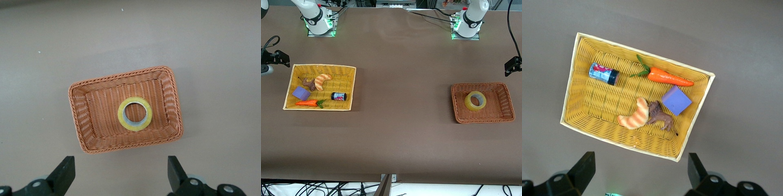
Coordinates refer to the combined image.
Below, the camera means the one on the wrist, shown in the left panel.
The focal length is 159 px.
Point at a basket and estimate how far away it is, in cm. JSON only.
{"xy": [77, 118], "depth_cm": 51.0}
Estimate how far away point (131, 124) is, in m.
0.530
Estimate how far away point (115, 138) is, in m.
0.558
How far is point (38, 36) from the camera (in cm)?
55.6
